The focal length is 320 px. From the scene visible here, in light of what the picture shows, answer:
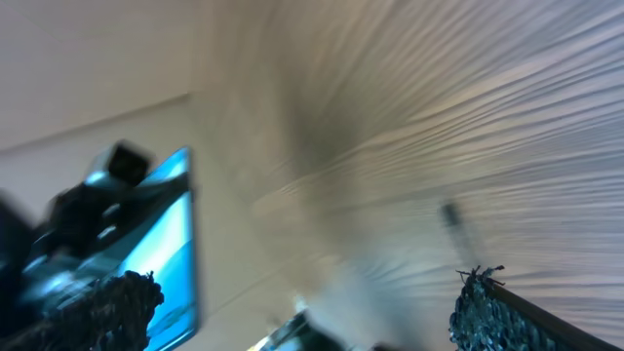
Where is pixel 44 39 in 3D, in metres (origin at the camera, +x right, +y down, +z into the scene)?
(-0.421, -0.214, 0.499)

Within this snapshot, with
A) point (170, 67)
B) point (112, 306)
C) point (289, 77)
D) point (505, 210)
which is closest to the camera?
point (112, 306)

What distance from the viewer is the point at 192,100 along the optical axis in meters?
0.961

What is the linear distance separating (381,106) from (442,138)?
0.072m

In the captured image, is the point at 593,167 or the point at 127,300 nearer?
the point at 127,300

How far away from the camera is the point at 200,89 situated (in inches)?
32.84

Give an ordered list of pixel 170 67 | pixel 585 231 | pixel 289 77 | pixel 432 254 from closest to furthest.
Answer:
1. pixel 585 231
2. pixel 432 254
3. pixel 289 77
4. pixel 170 67

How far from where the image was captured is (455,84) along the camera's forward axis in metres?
0.250

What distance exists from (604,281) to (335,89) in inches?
11.56

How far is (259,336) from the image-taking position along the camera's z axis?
0.979 meters

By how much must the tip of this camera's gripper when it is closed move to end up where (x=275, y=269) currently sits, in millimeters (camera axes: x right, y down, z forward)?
(-107, 270, 913)

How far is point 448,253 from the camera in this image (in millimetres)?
343

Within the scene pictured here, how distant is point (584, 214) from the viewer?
21.6 centimetres

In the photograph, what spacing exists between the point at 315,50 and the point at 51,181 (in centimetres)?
83.1

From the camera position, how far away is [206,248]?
0.943 meters

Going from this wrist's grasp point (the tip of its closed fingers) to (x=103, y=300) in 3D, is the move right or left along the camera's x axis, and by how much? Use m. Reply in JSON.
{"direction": "left", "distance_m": 0.047}

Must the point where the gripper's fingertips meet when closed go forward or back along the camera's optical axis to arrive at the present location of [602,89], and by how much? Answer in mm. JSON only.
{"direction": "forward", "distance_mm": 85}

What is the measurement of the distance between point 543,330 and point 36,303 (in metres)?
0.341

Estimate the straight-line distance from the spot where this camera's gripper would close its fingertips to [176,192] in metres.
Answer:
0.187

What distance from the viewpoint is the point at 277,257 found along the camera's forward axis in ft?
3.179

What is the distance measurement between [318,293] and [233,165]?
41.5 centimetres

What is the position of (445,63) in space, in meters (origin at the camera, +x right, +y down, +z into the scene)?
(0.108, -0.087, 0.250)

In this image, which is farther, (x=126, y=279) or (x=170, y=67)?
(x=170, y=67)

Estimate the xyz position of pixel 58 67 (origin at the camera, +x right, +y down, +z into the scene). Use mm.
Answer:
(-460, -195, 574)

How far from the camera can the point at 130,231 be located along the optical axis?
9.43 inches

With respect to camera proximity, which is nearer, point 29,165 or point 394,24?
point 394,24

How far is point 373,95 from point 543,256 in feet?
0.678
